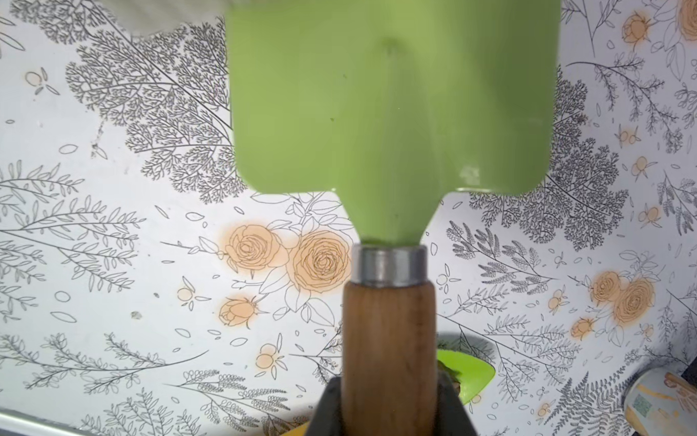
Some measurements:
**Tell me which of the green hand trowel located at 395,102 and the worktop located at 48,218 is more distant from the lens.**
the worktop

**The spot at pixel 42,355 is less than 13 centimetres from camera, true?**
no

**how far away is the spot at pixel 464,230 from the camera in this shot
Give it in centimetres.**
around 22.8 centimetres

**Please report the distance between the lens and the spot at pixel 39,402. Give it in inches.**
around 8.4 inches

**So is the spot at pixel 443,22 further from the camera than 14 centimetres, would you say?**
no

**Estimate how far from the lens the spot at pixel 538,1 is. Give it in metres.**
around 0.064 metres

